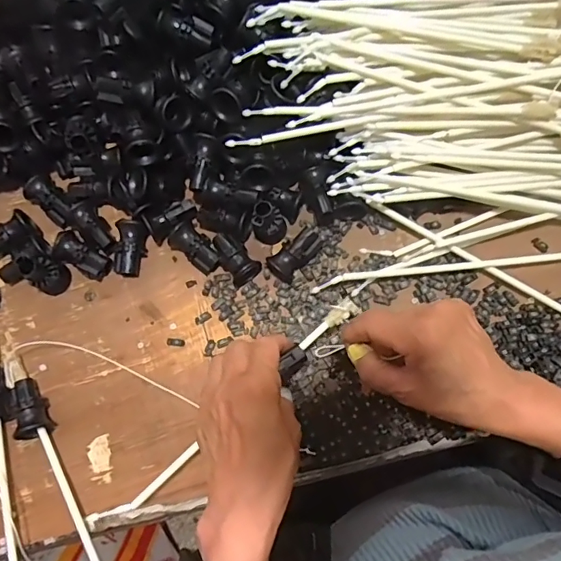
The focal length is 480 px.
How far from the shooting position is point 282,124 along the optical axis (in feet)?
1.36

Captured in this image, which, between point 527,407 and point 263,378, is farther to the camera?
point 263,378

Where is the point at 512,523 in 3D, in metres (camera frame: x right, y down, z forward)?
(0.168, 0.176, 0.346)

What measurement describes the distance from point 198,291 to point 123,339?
3.02 inches

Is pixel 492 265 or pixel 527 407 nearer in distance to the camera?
pixel 527 407

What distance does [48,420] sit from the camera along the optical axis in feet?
1.34

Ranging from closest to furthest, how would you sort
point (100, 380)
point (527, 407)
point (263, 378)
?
point (527, 407)
point (263, 378)
point (100, 380)

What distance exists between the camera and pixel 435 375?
29.1cm

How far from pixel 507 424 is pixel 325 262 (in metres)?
0.20

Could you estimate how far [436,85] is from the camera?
38.9cm

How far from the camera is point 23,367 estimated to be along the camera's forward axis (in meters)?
0.42

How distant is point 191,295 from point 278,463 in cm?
18.5

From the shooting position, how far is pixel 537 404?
28.6cm

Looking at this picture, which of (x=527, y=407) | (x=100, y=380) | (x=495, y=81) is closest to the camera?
(x=527, y=407)

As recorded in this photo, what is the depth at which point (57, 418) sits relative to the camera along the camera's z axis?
0.41 meters

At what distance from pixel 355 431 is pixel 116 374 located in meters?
0.21

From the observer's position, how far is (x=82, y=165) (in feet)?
1.46

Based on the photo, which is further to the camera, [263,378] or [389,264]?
[389,264]

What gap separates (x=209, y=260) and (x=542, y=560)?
0.31m

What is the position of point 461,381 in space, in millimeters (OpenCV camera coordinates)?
(108, 60, 286)

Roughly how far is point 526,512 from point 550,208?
0.794ft

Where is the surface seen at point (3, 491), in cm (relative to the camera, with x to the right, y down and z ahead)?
(-22.1, 16.8, 38.8)

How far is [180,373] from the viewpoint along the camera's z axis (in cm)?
41.8
